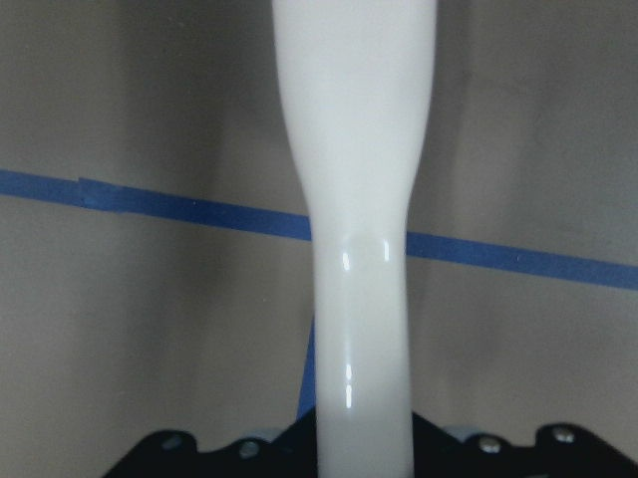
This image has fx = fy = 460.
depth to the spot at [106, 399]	20 centimetres.
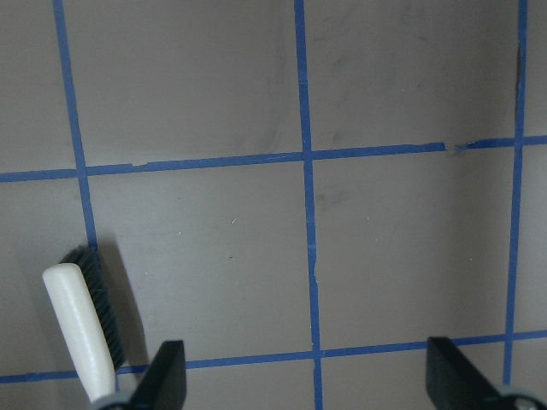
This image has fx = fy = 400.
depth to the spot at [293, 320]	47 centimetres.
